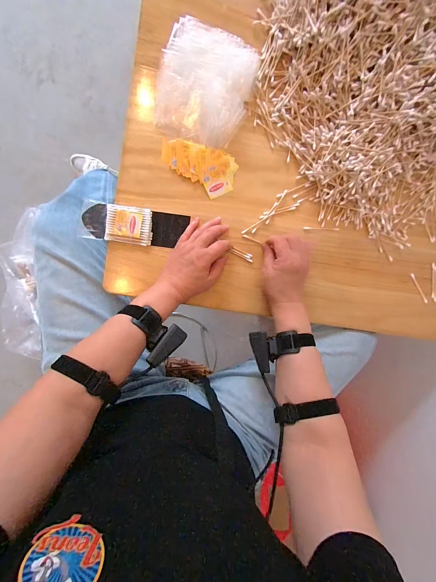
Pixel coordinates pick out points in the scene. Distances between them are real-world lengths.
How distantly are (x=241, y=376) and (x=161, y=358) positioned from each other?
0.199 metres

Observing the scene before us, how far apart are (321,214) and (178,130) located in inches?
11.87

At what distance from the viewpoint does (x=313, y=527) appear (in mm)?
264

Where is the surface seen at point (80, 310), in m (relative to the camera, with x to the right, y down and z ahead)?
(-0.250, 0.035, 0.445)

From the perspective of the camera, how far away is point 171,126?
0.425 metres

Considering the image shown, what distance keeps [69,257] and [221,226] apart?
29.5 centimetres

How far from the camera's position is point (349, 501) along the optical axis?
0.266 m

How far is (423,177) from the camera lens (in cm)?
48.0

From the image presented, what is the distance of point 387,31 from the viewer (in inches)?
15.12

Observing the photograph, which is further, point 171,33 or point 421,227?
point 421,227

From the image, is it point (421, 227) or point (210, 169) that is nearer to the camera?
point (210, 169)

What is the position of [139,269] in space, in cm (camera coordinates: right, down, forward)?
(-14.0, -3.8, 43.9)

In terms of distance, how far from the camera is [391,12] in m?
0.378

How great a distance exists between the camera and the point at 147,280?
1.445 ft

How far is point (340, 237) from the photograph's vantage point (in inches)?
18.94

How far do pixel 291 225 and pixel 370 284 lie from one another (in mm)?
207

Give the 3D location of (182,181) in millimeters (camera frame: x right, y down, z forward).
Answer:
(-63, -198, 441)

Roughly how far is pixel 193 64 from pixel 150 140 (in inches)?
5.28

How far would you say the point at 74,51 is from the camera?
2.762ft

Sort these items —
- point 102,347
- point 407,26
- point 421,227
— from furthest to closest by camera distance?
1. point 421,227
2. point 407,26
3. point 102,347

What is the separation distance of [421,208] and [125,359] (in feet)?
2.014

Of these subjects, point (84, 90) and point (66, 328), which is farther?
point (84, 90)

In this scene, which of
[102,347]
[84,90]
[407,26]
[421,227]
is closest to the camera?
[102,347]
